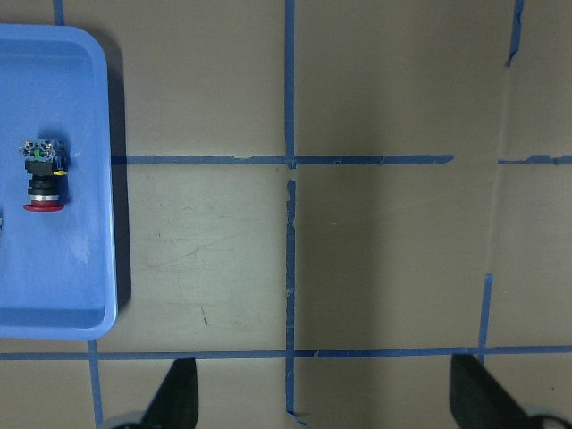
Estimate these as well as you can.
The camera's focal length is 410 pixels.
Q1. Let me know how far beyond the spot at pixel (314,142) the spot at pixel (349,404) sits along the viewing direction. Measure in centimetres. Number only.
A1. 6.9

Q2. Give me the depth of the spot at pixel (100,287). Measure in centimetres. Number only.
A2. 48.7

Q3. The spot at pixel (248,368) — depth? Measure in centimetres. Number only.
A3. 51.6

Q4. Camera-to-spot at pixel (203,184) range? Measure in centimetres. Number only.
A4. 46.8

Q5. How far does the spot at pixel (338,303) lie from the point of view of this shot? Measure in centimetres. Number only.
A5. 50.2

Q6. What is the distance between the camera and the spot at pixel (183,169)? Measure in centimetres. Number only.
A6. 46.4

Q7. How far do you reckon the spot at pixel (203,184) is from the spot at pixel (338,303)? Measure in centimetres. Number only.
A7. 21.4

